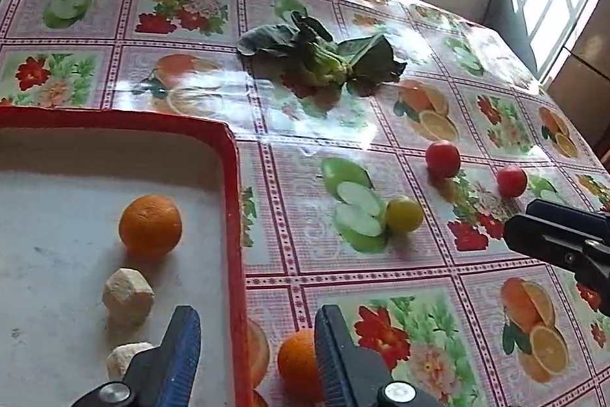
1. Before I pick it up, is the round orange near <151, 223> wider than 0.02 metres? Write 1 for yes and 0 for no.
1
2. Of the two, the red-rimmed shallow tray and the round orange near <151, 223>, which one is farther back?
red-rimmed shallow tray
